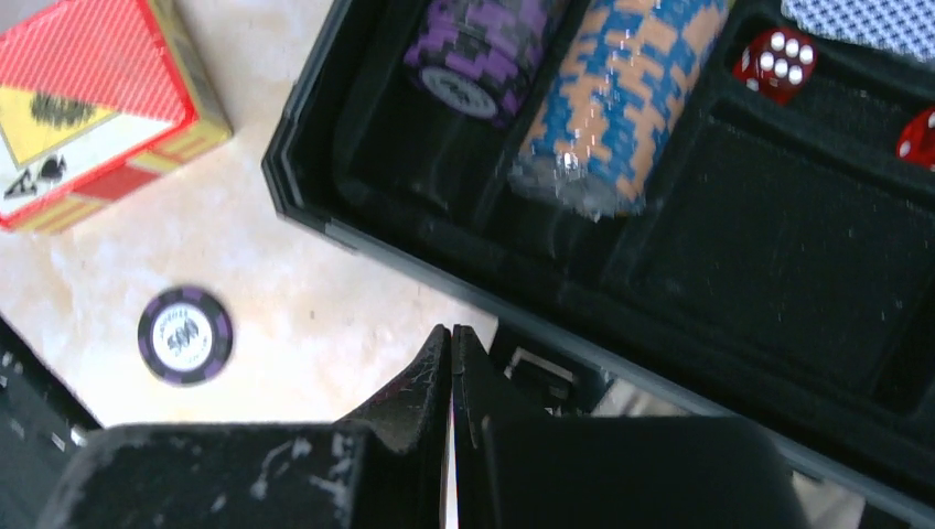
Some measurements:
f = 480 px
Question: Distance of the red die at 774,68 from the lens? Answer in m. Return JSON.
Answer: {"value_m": 0.146}

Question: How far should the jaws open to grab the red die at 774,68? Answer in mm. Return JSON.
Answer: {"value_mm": 20}

